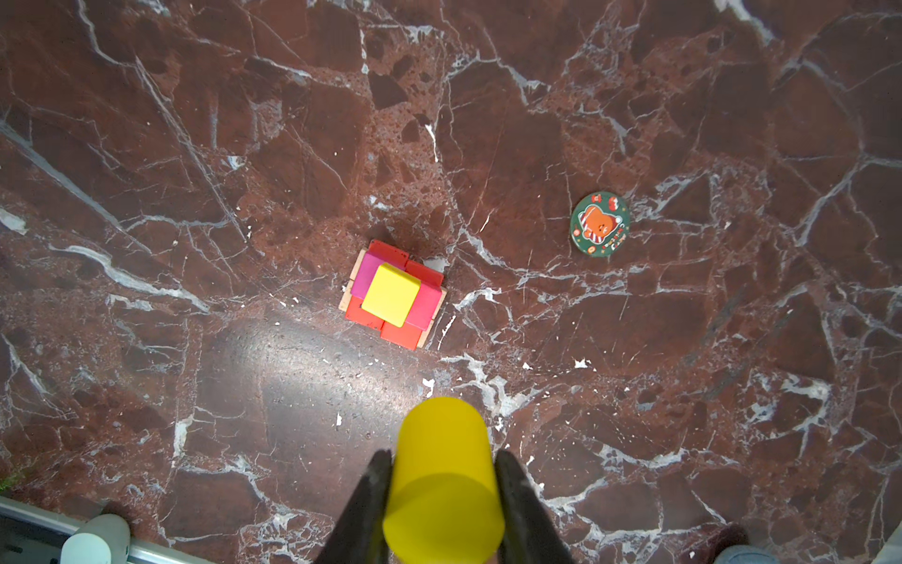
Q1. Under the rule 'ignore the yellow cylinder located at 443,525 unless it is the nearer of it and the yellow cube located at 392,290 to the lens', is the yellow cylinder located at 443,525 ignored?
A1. no

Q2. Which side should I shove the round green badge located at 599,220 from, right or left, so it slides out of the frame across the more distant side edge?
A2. right

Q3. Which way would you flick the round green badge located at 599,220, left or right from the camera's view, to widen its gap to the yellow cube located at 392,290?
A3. right

